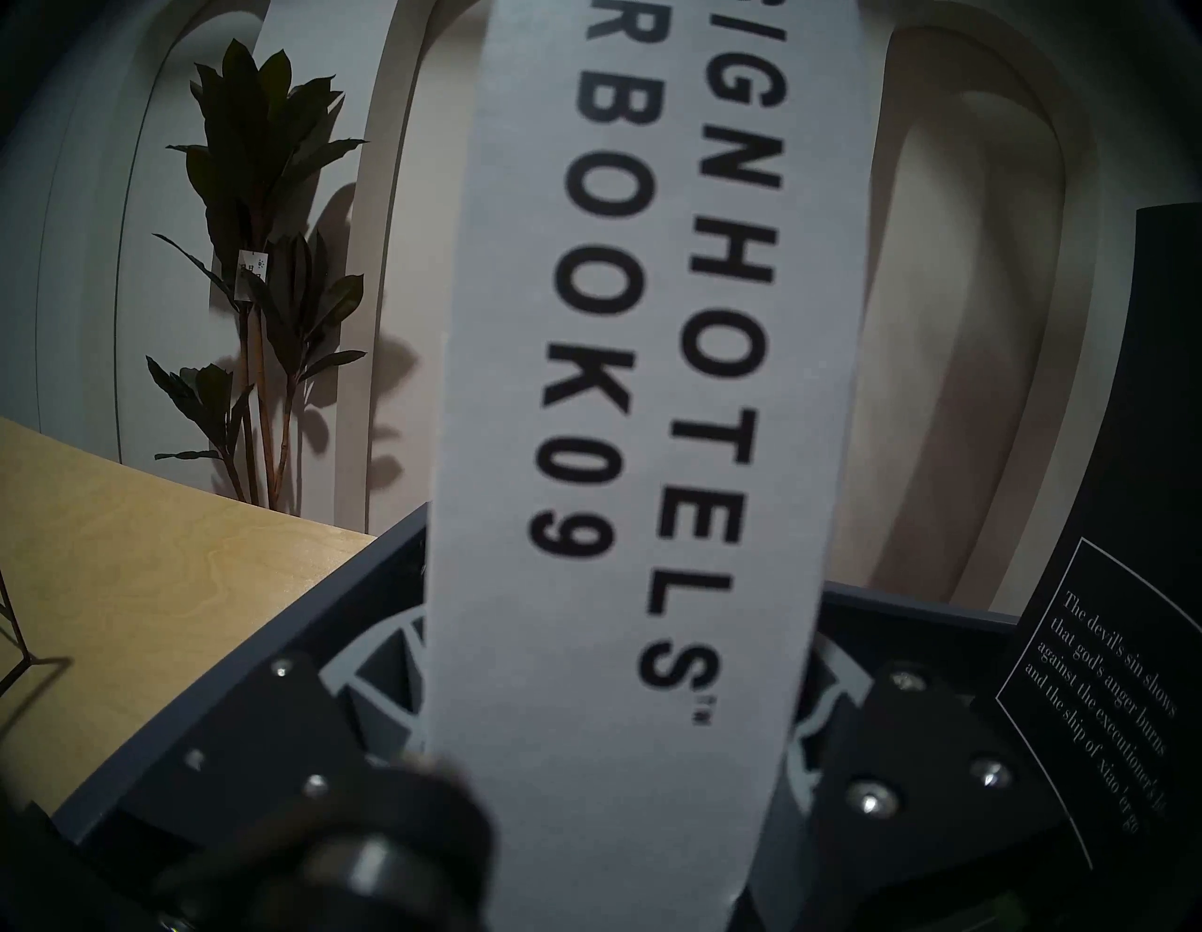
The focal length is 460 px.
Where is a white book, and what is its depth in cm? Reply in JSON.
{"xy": [648, 389], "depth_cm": 5.3}
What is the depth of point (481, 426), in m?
0.052
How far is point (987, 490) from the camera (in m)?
1.344
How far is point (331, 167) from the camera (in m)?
1.086
